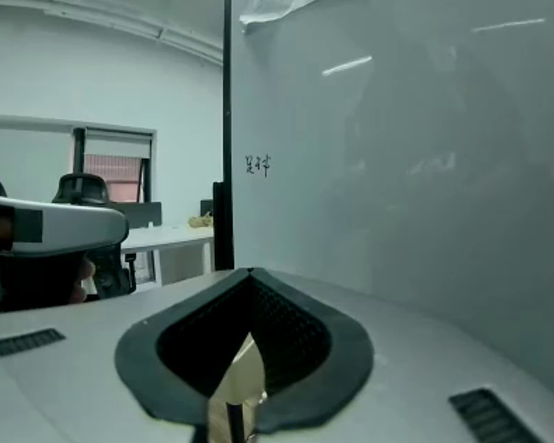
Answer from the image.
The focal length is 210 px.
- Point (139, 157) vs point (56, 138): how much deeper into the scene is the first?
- 0.7 metres
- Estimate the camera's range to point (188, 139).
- 2.2 metres
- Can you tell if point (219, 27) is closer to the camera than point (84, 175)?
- no
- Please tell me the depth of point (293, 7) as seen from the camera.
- 0.2 metres
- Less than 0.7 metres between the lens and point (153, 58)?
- no
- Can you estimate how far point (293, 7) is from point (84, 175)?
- 1.4 metres
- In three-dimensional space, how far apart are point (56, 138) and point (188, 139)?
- 1.5 metres
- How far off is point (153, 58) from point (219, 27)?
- 0.9 metres
